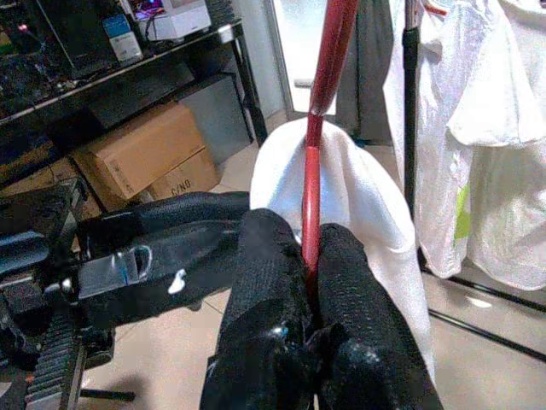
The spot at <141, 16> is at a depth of 1439 mm.
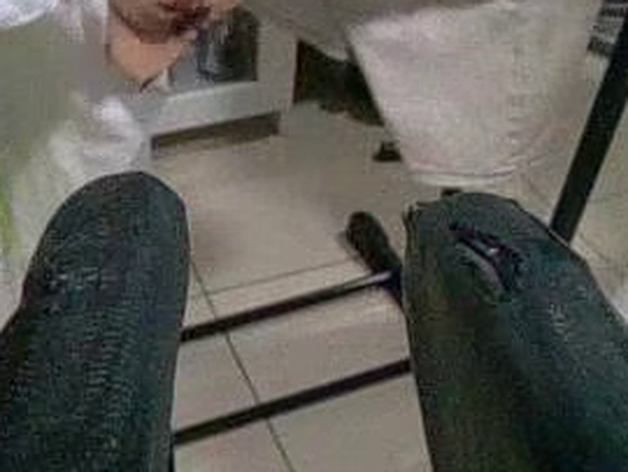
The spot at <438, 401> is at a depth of 94 mm.
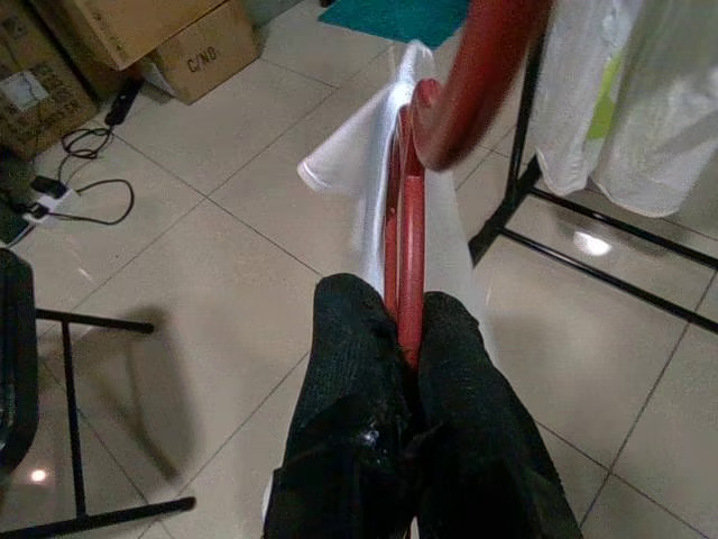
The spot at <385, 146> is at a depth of 122 mm.
